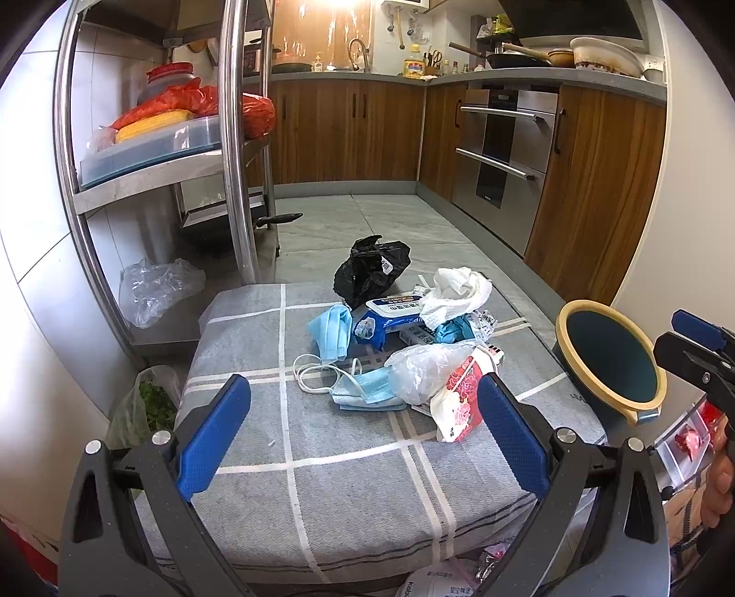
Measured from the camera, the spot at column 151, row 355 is 50 centimetres away.
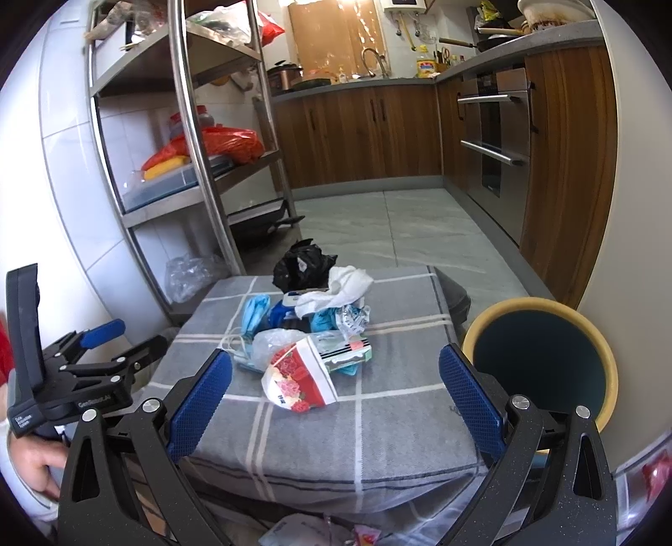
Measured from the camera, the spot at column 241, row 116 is 128 centimetres away.
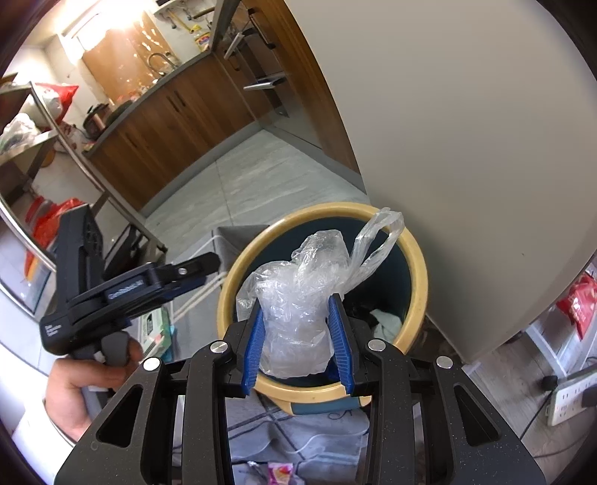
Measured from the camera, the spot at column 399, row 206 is 27 centimetres away.
